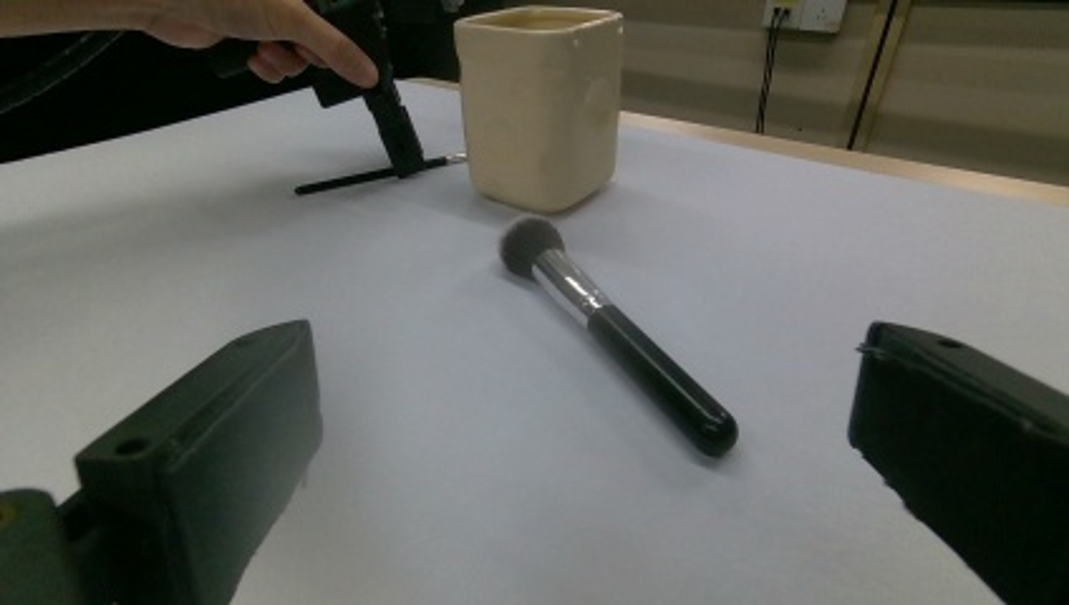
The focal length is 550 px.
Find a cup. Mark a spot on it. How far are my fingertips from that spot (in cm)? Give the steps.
Where the fingertips would meet: at (577, 333), depth ≈ 11.2 cm
Cup: at (535, 51), depth ≈ 29.0 cm
Forward = object depth - fingertip depth = 29.0 - 11.2 = 17.8 cm
Right of the fingertips ≈ -0.8 cm
Down from the fingertips ≈ -13.9 cm
Straight-line distance = sqrt(forward^2 + right^2 + down^2) = sqrt(17.8^2 + (-0.8)^2 + (-13.9)^2) = 22.6 cm
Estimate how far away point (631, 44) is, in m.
1.532
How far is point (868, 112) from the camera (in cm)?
131.4
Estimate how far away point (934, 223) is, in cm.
32.6
